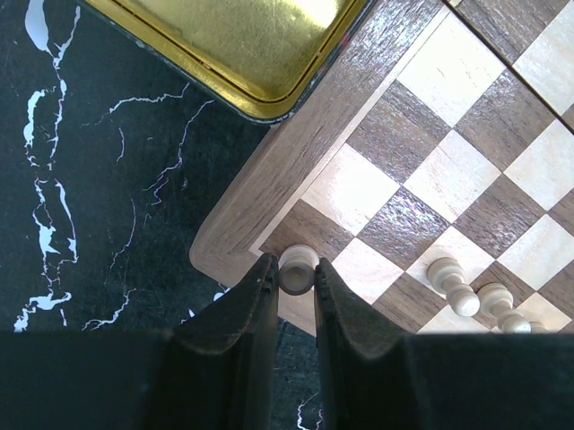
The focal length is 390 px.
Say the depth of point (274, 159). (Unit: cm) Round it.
Roughly 15cm from the viewpoint.
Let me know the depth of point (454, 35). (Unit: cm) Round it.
Around 14cm.
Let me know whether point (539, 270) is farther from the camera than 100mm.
Yes.
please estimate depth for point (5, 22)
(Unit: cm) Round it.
Point (5, 22) sits about 16cm away.
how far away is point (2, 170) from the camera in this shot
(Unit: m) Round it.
The camera is 0.18m from point (2, 170).
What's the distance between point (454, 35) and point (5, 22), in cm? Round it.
It's about 17cm.
